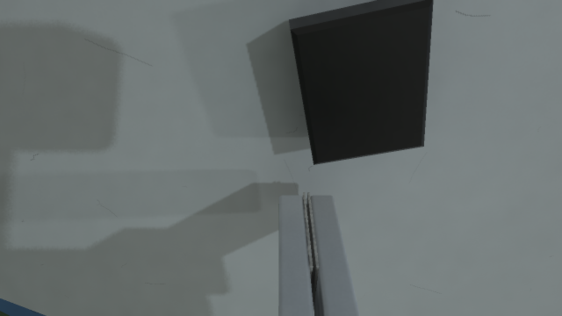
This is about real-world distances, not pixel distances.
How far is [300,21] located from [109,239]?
13.5 cm

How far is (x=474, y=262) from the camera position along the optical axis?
0.16m

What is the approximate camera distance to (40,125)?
113 mm

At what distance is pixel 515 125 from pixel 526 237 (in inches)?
2.70

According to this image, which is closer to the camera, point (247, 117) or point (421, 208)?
point (247, 117)

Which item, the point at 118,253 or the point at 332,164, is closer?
the point at 332,164

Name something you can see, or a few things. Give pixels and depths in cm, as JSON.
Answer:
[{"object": "block", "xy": [364, 77], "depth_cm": 8.2}]

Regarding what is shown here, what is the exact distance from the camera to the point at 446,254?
15.3cm

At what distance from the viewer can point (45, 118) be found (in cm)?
11.2

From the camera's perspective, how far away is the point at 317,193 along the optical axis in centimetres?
13.1

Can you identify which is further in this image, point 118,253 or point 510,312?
point 510,312

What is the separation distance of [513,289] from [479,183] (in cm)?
8.8

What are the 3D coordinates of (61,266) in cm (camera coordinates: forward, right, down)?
(15.7, -11.6, 5.7)

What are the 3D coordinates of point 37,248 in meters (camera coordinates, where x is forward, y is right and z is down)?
(0.150, -0.123, 0.046)

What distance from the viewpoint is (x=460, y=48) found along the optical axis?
98mm

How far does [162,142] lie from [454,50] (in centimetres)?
11.0

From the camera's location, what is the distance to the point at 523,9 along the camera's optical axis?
0.302 ft

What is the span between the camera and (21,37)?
96 millimetres
